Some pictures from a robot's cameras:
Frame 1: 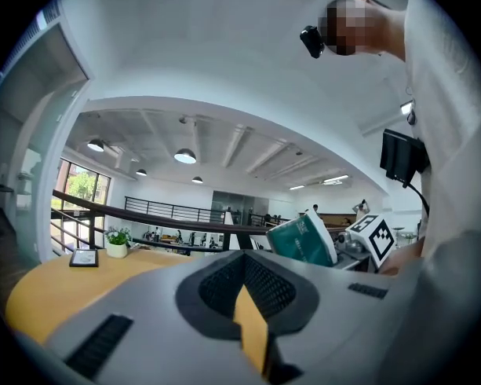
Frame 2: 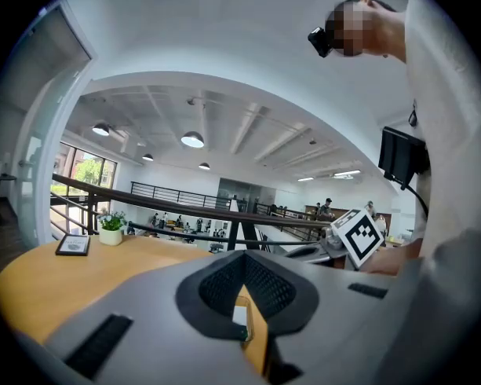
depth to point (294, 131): 248 centimetres
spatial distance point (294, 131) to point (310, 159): 141 centimetres
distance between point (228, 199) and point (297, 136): 320 centimetres
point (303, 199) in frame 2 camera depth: 512 centimetres
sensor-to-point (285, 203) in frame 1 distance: 539 centimetres
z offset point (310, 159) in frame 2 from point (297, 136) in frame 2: 80 centimetres
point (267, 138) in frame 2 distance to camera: 319 centimetres
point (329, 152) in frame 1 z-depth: 106 centimetres
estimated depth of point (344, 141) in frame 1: 119 centimetres
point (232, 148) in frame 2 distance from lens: 407 centimetres
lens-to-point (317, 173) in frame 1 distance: 374 centimetres
